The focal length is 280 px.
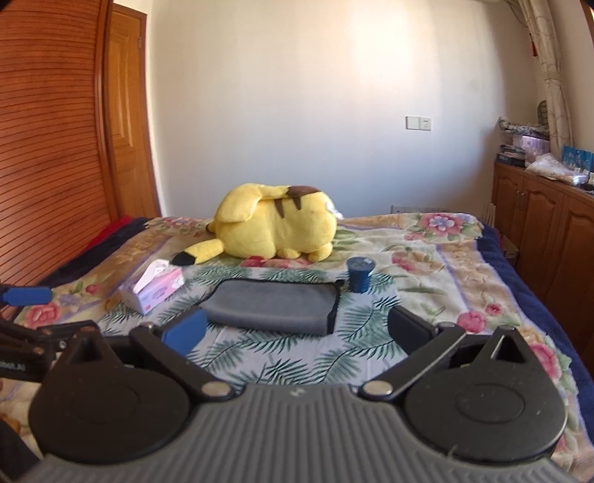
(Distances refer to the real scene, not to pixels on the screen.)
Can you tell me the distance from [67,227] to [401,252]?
3.772 ft

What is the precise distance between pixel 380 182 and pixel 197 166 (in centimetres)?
129.4

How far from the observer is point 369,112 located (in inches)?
60.49

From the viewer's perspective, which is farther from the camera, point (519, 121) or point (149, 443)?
point (519, 121)

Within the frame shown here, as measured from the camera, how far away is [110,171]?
90.6 centimetres

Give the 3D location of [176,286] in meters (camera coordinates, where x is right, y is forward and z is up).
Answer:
(-0.310, 0.646, -0.107)

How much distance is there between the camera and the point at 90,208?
0.839 m

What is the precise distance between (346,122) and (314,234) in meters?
1.108

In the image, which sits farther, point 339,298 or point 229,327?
point 339,298

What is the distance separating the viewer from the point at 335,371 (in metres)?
0.411

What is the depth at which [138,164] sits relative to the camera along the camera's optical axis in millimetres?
1702

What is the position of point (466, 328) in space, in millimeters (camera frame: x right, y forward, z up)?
(357, 487, -178)

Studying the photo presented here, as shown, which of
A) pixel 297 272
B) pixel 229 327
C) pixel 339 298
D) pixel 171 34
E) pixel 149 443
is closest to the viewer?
pixel 149 443

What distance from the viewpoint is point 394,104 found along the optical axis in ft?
4.870

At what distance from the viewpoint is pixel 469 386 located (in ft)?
0.164

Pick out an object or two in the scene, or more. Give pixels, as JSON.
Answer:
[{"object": "wooden wardrobe", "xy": [56, 149]}]

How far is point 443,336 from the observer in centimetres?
7.8

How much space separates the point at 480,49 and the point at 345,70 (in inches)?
38.59
